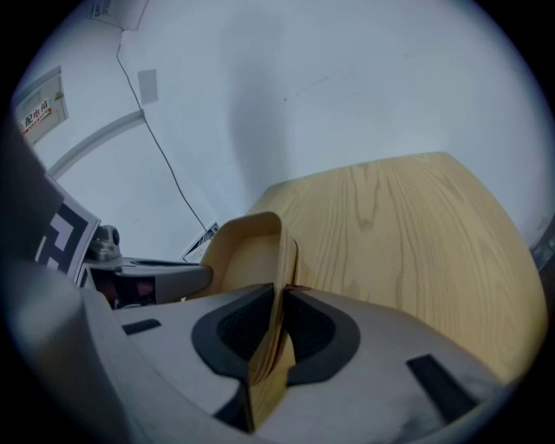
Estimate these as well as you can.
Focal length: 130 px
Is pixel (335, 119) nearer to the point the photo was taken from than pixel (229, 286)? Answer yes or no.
No
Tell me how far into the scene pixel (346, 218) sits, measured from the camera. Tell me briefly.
The estimated depth of pixel (346, 218) from the camera is 20.9 cm.
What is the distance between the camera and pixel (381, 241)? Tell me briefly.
Relative to the camera, pixel (381, 241) sits at a depth of 14.5 cm.
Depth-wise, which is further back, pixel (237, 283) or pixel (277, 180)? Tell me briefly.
Of pixel (237, 283) and pixel (277, 180), the one with the larger depth is pixel (277, 180).
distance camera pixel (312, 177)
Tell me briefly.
Pixel (312, 177) appears at a camera distance of 39.8 cm.
